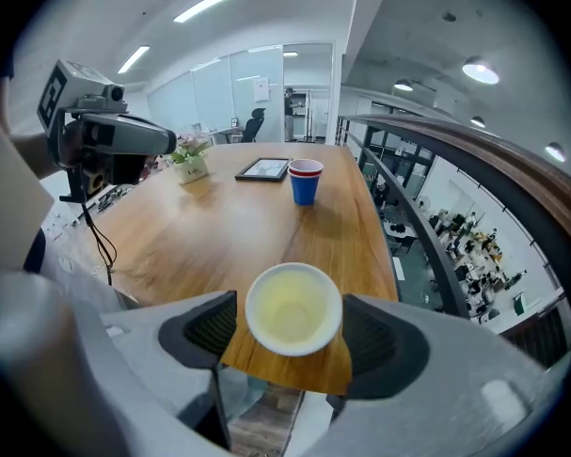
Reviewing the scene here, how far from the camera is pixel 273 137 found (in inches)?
111.17

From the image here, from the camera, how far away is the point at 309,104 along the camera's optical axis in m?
3.758

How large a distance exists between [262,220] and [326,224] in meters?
0.132

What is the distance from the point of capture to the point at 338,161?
566 mm

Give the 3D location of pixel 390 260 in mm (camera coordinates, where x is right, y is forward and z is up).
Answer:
(184, 214, -56)

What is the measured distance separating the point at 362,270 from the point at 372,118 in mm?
887

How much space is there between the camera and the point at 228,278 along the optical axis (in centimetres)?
20.1

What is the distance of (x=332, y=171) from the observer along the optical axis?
0.478m

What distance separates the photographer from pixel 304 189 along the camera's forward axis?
11.59 inches

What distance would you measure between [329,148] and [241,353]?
0.915 meters

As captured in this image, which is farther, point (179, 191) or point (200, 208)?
point (179, 191)

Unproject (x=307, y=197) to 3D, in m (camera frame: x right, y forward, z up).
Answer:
(0.048, 0.312, 0.068)

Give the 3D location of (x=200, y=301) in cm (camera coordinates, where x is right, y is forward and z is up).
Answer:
(-4.2, 6.1, -3.7)

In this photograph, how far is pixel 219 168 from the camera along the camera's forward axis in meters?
0.542

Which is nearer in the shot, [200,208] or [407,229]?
[200,208]

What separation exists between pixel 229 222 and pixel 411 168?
678.0cm

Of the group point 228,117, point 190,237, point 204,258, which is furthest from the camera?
point 228,117

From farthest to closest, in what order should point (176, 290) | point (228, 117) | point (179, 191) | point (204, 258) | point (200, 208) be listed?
point (228, 117), point (179, 191), point (200, 208), point (204, 258), point (176, 290)

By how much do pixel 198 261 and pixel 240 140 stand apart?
8.868 feet

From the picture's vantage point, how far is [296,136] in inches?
185.40

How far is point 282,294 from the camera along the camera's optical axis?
10.7 centimetres

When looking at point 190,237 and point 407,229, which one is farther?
point 407,229

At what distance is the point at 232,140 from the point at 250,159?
7.479 ft
